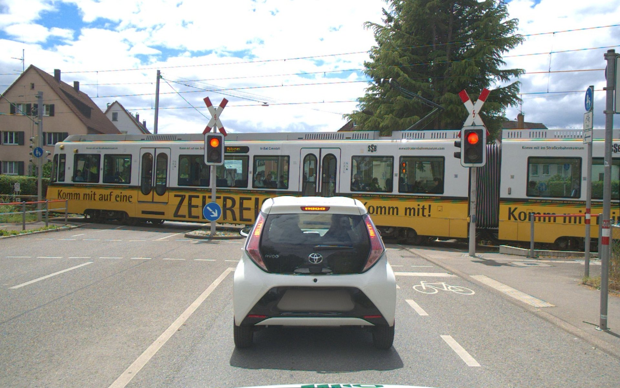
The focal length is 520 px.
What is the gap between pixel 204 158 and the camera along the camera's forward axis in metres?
20.4

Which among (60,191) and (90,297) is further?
(60,191)

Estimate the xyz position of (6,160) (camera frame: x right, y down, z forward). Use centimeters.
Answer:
(-3104, -295, 5251)

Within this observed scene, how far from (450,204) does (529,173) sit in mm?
2525

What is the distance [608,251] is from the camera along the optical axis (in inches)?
331

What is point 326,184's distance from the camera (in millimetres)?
18413

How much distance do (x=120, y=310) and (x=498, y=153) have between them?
1298cm

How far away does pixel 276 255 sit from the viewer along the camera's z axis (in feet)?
16.3

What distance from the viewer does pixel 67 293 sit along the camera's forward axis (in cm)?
775

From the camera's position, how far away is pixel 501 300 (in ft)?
25.3

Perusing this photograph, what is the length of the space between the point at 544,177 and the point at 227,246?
381 inches

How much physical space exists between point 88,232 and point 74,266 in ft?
31.3

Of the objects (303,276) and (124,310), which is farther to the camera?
(124,310)

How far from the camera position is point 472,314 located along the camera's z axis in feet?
22.2

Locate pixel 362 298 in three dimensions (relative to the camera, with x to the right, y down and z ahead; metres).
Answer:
(0.44, 0.96, 4.88)

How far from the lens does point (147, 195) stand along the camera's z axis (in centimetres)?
2135

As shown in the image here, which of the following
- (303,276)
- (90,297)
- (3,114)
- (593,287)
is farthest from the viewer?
(3,114)

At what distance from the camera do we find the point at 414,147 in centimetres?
1731

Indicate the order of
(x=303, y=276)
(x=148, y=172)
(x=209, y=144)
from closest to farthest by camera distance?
(x=303, y=276) → (x=209, y=144) → (x=148, y=172)

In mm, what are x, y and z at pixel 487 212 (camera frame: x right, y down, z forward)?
(5413, 646, 16398)

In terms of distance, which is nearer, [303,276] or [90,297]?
[303,276]

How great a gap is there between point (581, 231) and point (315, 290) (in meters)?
13.2

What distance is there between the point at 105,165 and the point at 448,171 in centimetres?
1678
